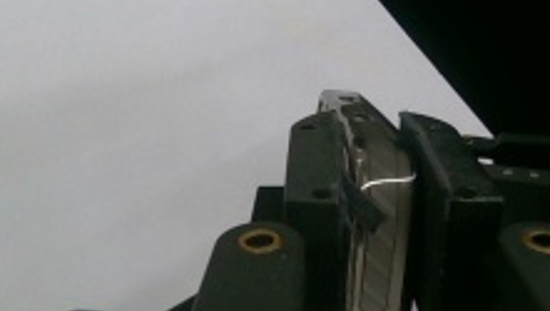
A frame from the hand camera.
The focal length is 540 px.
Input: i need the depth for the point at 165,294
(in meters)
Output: Roughly 0.252 meters.
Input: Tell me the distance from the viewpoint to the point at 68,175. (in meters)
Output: Roughly 0.258 meters.
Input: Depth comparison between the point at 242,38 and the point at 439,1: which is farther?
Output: The point at 439,1.
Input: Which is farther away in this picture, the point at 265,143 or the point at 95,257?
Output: The point at 265,143.
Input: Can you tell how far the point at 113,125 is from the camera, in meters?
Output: Roughly 0.285 meters.
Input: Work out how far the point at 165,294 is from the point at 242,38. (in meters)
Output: Roughly 0.192 meters.
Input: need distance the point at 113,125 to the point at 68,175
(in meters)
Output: Roughly 0.039 meters.
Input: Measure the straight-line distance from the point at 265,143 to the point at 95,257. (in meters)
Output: Roughly 0.128 meters.
